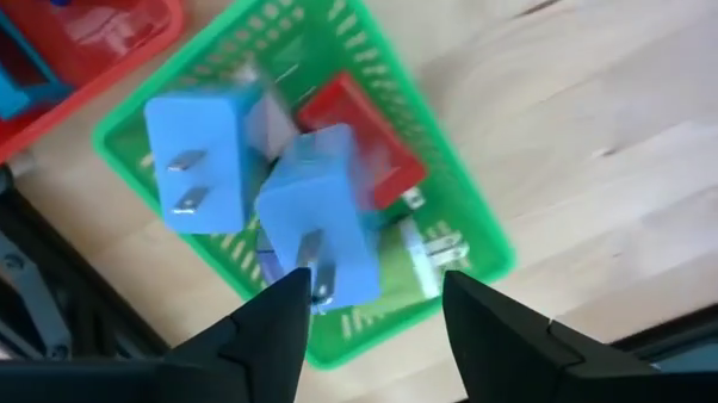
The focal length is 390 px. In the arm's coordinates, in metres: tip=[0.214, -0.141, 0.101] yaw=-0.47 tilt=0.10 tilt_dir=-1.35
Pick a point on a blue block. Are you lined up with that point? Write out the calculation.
Blue block: pixel (317, 215)
Going straight down, the gripper lands at: (365, 247)
Offset right in the image ≈ -0.015 m
Offset up in the image ≈ 0.012 m
Image right, in the arm's axes = (cos(yaw), sin(yaw)) = (cos(-0.47), sin(-0.47)) = (0.892, -0.453)
Image up, in the arm's axes = (-sin(yaw), cos(yaw)) = (0.453, 0.892)
Move = offset right × image right + offset up × image up = -0.015 × (0.892, -0.453) + 0.012 × (0.453, 0.892) = (-0.008, 0.017) m
Target = tip + move = (0.214, -0.141) + (-0.008, 0.017) = (0.206, -0.124) m
Distance to move = √((-0.008)² + 0.017²) = 0.019 m
Lined up (within 0.02 m)? 0.019 < 0.02, so yes
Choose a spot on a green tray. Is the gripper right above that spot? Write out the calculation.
Green tray: pixel (468, 204)
Going straight down, the gripper lands at: (365, 247)
Offset right in the image ≈ 0.050 m
Offset up in the image ≈ -0.001 m
Image right, in the arm's axes = (cos(yaw), sin(yaw)) = (cos(-0.47), sin(-0.47)) = (0.892, -0.453)
Image up, in the arm's axes = (-sin(yaw), cos(yaw)) = (0.453, 0.892)
Move = offset right × image right + offset up × image up = 0.050 × (0.892, -0.453) + (-0.001) × (0.453, 0.892) = (0.044, -0.024) m
Target = tip + move = (0.214, -0.141) + (0.044, -0.024) = (0.258, -0.165) m
Distance to move = √(0.044² + (-0.024)²) = 0.050 m
Lined up (within 0.02 m)? 0.050 ≥ 0.02, so no
